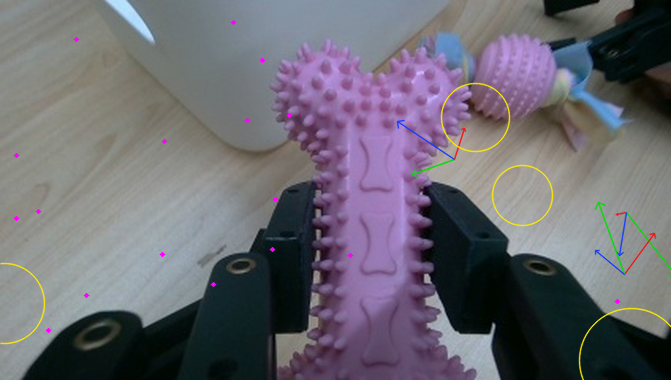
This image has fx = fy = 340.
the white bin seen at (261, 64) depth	6.0 inches
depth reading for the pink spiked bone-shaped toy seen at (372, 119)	3.6 inches
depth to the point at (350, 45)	7.9 inches
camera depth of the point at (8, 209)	8.4 inches
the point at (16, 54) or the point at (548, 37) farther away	the point at (548, 37)
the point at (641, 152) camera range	10.6 inches
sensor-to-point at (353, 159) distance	3.4 inches
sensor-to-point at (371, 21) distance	7.9 inches
